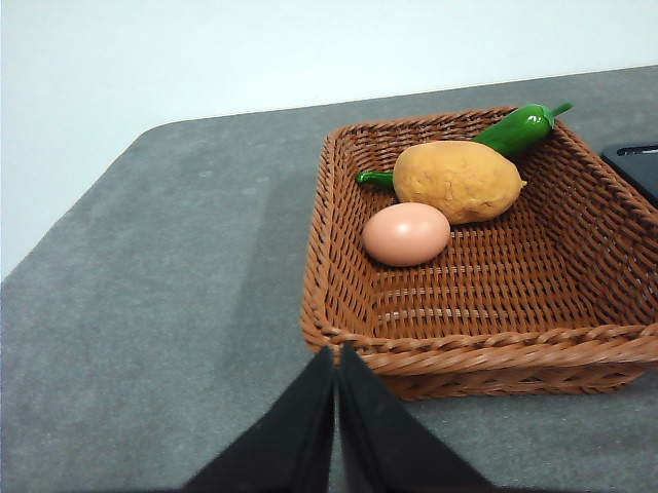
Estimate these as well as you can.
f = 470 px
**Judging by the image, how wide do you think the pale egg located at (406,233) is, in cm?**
4.3 centimeters

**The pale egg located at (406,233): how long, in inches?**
2.3 inches

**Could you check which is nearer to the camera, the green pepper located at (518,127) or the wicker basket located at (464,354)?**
The wicker basket

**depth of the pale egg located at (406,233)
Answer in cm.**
30.6 centimeters

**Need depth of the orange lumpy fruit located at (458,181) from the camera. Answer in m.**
0.326 meters

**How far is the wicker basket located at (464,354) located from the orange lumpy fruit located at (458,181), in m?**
0.165 meters

